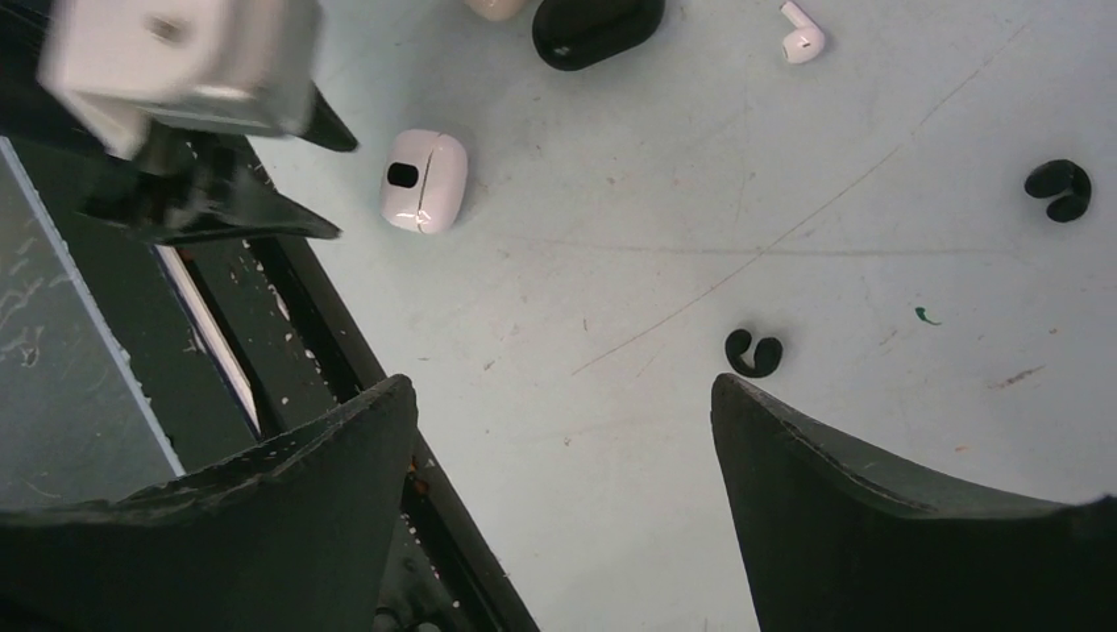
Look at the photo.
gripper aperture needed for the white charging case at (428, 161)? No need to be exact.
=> 0.04 metres
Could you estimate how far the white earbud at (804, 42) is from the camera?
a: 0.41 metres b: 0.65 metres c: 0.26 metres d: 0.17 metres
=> c
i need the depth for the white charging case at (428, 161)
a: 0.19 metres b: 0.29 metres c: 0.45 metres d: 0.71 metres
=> b
